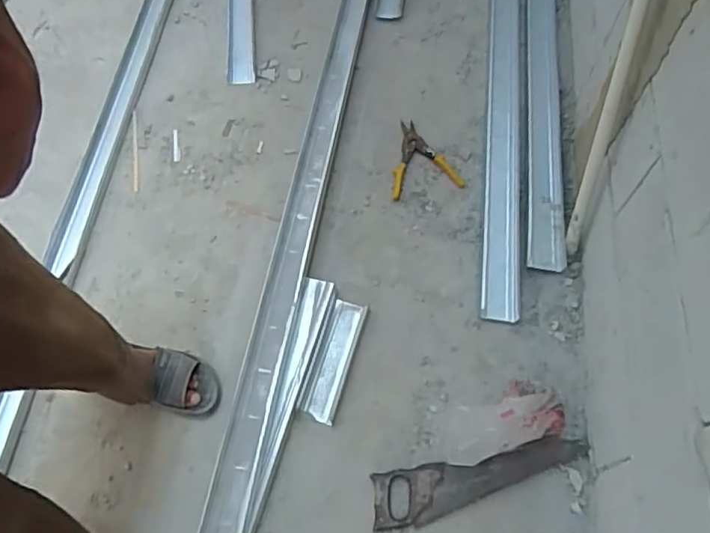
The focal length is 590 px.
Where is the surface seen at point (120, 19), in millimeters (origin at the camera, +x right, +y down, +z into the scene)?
(-733, -774, 1774)

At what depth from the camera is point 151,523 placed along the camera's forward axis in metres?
1.114

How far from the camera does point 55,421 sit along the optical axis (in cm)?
118.4

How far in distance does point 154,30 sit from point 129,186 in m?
0.600

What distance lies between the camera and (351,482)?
1.143m

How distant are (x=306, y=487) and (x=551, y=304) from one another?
62.3 cm

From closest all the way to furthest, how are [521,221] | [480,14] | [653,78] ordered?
[653,78] < [521,221] < [480,14]

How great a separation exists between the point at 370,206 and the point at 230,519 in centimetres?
72.3

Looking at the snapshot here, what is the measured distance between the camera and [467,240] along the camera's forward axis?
1374 millimetres

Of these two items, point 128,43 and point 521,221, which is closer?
point 521,221

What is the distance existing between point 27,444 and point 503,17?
1.638 m

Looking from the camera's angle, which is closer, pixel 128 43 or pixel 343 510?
pixel 343 510

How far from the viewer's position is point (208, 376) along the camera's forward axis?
1.220m

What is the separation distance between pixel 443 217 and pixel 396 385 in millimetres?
412

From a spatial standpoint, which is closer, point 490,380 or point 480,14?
point 490,380

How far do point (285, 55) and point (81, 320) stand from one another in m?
1.116

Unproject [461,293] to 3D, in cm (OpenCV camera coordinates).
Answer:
(23.1, 5.4, 131.2)

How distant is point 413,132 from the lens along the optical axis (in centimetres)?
150.7

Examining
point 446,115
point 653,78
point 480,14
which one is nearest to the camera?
point 653,78

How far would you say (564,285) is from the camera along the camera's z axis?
131.0 cm

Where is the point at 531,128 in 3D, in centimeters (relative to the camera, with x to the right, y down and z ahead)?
(45.9, -36.5, 153.8)

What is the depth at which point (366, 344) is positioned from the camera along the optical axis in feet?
4.194

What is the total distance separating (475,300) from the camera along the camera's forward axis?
4.283 feet
